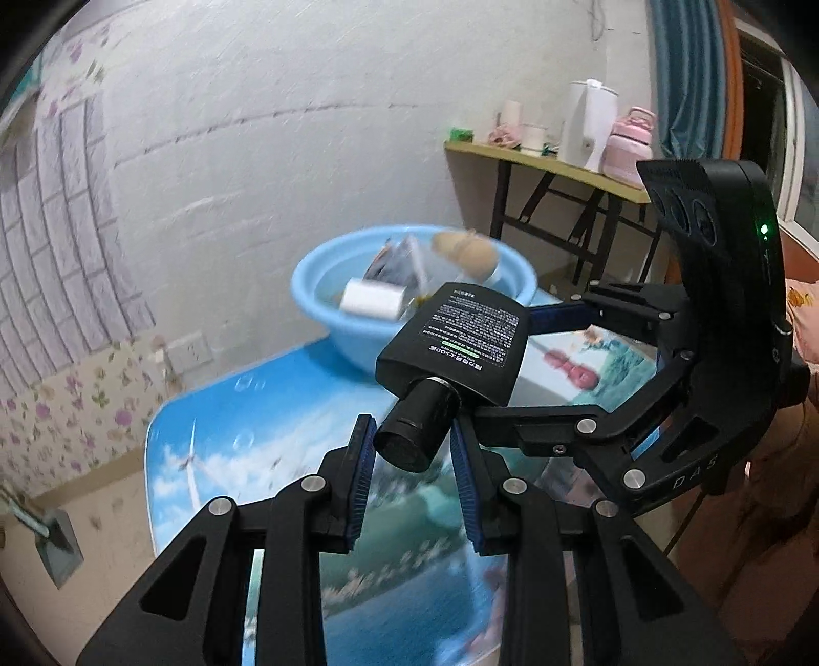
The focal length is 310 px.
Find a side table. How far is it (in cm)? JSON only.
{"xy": [543, 164], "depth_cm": 59.4}
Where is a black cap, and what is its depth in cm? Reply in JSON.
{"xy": [417, 425], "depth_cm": 10.2}
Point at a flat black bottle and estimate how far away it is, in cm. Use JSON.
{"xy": [461, 338], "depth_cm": 13.4}
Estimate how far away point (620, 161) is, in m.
0.456
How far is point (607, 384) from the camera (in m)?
0.304
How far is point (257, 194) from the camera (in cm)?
59.3
